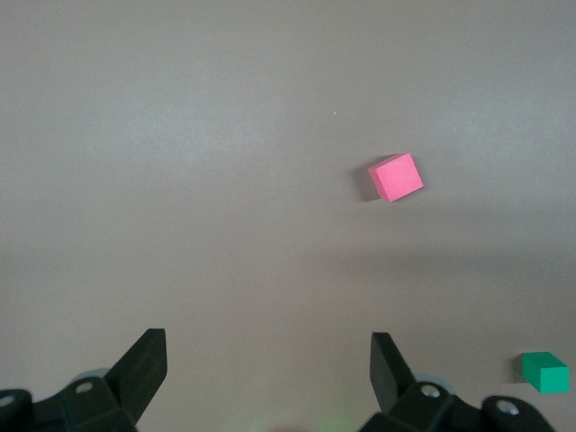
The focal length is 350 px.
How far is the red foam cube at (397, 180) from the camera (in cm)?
55.5
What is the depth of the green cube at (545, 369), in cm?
63.0
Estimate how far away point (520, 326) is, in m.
0.651
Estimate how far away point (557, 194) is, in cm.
61.1
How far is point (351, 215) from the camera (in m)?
0.624
